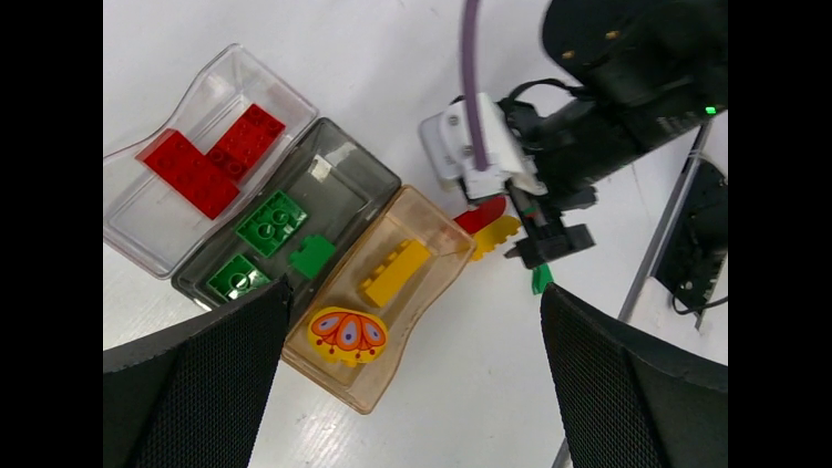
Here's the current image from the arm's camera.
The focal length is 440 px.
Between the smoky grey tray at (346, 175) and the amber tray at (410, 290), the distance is 12.0 cm.
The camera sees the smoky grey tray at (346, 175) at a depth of 39.1 cm.
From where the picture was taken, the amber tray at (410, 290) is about 40.1 cm away.
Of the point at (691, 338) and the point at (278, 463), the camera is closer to the point at (278, 463).
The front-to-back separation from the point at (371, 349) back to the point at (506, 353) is 8.1 cm.
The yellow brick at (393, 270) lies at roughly 36.3 cm from the camera.
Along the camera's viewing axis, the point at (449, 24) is 46.7 cm out.
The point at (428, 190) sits 42.6 cm from the camera.
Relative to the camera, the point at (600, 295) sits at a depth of 48.0 cm.
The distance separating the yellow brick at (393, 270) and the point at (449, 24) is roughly 28.2 cm.
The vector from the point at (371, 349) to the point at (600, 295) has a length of 27.9 cm.
